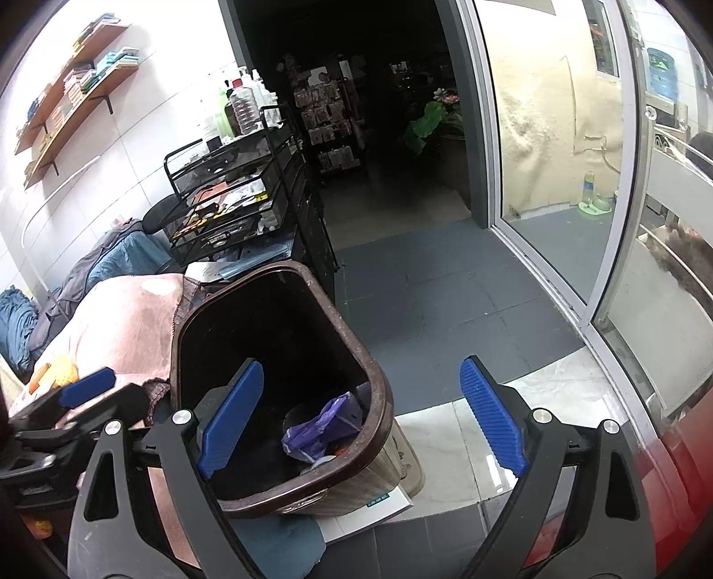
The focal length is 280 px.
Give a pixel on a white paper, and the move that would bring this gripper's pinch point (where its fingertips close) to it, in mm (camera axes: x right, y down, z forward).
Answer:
(379,508), offset (28, 327, 213)

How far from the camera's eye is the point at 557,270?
0.969 m

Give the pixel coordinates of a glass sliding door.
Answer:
[557,178]

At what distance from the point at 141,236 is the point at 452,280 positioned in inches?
59.56

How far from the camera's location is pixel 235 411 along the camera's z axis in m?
0.082

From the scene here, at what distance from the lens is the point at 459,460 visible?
621 millimetres

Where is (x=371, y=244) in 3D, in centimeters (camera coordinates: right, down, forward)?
(5.8, -25.3, 160.9)

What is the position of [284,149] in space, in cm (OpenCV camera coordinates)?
(-24.0, -43.0, 75.3)

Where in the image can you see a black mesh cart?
[236, 196]

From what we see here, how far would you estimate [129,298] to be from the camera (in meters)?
0.321

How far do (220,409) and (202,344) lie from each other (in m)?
0.323

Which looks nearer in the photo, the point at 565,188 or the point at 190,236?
the point at 190,236

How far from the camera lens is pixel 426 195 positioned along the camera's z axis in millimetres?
2019

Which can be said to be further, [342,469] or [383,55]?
[383,55]

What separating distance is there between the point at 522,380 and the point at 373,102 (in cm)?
325.1

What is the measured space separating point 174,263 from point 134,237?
0.254 metres

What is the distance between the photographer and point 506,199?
126.8 cm

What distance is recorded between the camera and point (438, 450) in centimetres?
66.5

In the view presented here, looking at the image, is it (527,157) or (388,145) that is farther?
(388,145)

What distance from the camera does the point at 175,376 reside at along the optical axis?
24.6 cm
